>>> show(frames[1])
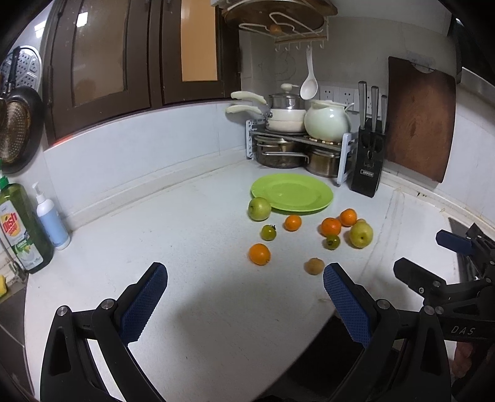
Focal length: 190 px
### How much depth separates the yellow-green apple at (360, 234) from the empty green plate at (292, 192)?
around 8.4 inches

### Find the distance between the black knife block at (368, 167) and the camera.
around 18.5 inches

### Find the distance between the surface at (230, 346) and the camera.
around 7.5 inches

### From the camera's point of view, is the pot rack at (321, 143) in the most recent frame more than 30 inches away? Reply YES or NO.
NO

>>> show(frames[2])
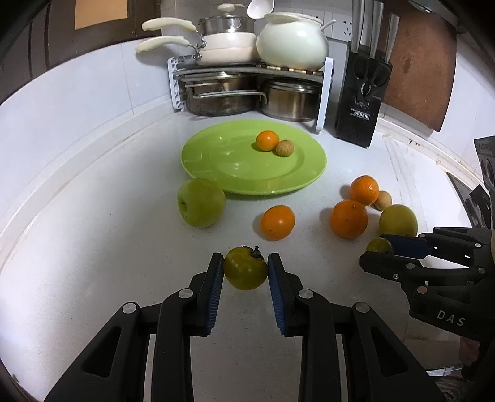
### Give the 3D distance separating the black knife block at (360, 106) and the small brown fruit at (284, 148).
around 8.3 inches

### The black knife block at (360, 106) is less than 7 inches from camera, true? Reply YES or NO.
NO

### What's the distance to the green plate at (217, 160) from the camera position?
around 10.8 inches

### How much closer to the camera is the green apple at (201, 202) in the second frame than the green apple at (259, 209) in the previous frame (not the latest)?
8.7 inches

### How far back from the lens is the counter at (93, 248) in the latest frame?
around 6.8 inches

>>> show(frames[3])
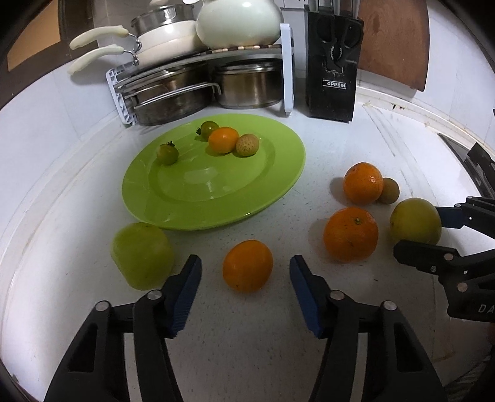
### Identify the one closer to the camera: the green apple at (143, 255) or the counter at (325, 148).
the green apple

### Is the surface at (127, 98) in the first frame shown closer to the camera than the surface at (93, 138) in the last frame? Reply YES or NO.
NO

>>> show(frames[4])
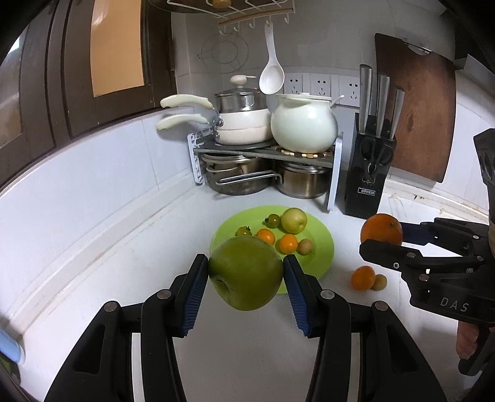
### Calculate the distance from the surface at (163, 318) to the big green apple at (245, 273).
around 2.0 inches

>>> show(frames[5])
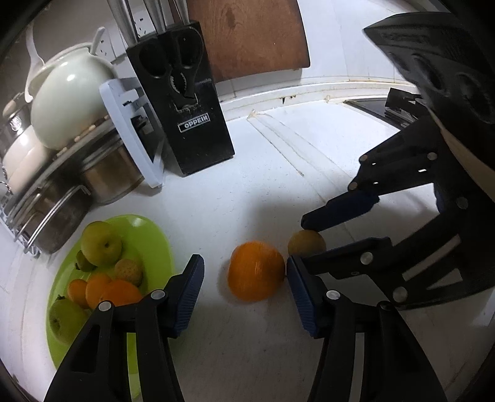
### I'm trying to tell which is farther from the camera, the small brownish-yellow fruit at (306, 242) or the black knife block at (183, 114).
the black knife block

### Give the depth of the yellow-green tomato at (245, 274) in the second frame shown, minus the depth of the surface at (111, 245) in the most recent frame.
-1.8 inches

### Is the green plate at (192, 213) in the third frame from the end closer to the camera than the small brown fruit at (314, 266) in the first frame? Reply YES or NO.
YES

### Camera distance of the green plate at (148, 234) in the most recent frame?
around 6.7 inches

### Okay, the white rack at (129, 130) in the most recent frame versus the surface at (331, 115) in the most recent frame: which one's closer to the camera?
the white rack at (129, 130) in the most recent frame

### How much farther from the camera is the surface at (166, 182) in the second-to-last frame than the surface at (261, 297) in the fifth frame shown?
15.1 inches

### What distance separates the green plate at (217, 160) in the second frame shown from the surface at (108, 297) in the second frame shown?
around 9.0 inches

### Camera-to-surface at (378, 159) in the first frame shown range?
around 17.2 inches

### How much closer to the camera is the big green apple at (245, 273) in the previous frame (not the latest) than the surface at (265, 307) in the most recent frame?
0.8 inches

